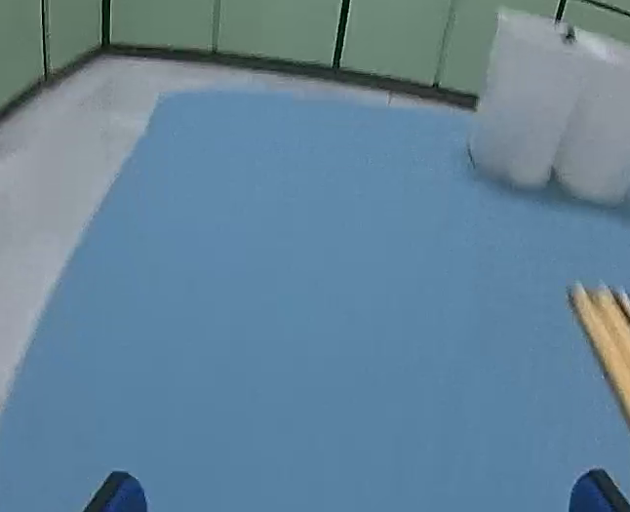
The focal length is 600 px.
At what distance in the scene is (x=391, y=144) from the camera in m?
0.484

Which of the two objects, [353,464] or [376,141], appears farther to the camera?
[376,141]

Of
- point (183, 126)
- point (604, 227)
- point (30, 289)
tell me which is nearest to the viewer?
point (604, 227)

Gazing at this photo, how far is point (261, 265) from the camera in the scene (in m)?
0.331

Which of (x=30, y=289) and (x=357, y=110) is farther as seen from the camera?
(x=30, y=289)

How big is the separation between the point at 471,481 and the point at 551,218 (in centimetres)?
25.5

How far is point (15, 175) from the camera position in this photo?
140.1cm

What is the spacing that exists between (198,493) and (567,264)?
279 mm

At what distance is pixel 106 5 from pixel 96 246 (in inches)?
85.60

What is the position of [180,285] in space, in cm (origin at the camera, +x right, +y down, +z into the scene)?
(-7.0, 1.4, 30.9)

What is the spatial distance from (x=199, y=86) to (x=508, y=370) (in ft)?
6.283

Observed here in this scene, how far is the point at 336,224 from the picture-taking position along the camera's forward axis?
0.374 meters

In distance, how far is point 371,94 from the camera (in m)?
2.103

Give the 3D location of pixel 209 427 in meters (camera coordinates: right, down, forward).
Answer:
(-0.044, 0.069, 0.236)

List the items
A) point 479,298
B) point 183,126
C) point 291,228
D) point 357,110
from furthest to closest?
point 357,110
point 183,126
point 291,228
point 479,298

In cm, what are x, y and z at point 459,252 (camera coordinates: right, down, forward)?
(8.9, -0.3, 36.5)

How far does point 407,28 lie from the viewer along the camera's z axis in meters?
2.018

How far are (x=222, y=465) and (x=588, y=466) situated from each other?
160 mm

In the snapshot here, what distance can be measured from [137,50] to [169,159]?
2048 mm

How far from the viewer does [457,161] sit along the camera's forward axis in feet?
1.556

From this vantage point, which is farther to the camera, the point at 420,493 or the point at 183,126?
the point at 183,126

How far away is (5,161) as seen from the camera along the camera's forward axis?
146.5 cm

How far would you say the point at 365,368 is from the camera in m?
0.274
